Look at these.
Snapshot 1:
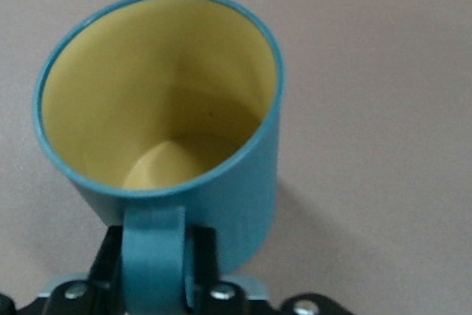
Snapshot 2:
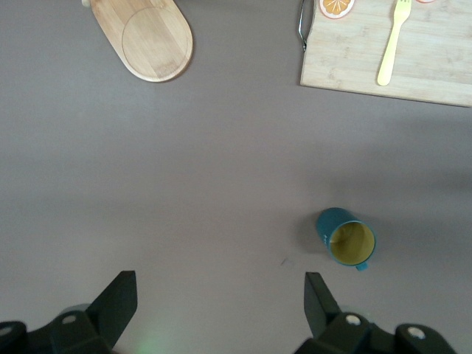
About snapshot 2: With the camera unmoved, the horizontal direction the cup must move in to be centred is left.
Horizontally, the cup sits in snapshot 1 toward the left.
